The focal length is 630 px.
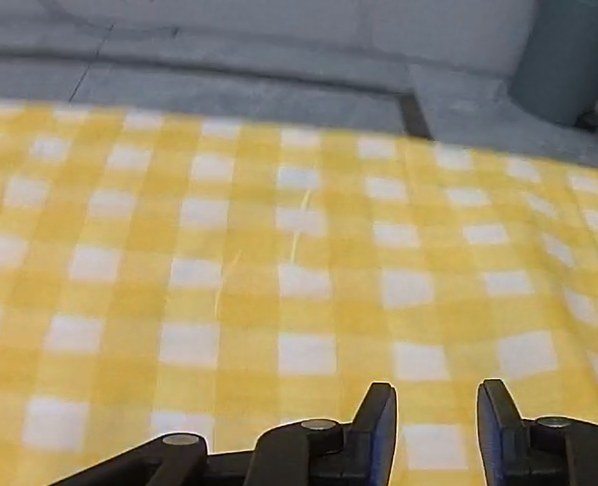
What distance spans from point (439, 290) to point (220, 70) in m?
1.15

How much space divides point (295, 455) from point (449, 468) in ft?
0.74

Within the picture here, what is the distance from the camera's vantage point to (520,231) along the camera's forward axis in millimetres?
437

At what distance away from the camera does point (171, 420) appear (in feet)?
0.97

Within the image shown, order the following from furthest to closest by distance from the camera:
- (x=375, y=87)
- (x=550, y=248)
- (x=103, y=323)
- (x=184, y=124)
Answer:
(x=375, y=87) → (x=184, y=124) → (x=550, y=248) → (x=103, y=323)

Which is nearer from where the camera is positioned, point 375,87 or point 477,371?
point 477,371

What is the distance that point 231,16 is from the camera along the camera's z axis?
5.066 ft

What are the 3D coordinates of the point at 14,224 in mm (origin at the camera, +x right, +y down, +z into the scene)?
(-184, -12, 378)

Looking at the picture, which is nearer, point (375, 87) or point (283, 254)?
point (283, 254)

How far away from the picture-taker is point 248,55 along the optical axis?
59.46 inches

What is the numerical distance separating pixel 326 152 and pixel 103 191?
0.18 meters

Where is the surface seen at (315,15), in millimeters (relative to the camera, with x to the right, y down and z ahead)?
(24, -575, 1552)

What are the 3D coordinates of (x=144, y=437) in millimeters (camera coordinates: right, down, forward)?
(-76, 90, 286)

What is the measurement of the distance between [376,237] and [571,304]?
137 millimetres

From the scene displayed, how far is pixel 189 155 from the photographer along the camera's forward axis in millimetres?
460

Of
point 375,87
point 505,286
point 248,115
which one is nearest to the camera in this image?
point 505,286

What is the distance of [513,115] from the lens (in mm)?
1498

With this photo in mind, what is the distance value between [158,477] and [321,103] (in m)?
1.34

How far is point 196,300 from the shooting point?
35.7 centimetres

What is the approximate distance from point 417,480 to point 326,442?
0.668ft

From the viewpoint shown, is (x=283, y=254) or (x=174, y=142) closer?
(x=283, y=254)

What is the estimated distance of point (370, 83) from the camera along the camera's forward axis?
1492 mm

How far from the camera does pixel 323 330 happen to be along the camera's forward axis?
1.161ft
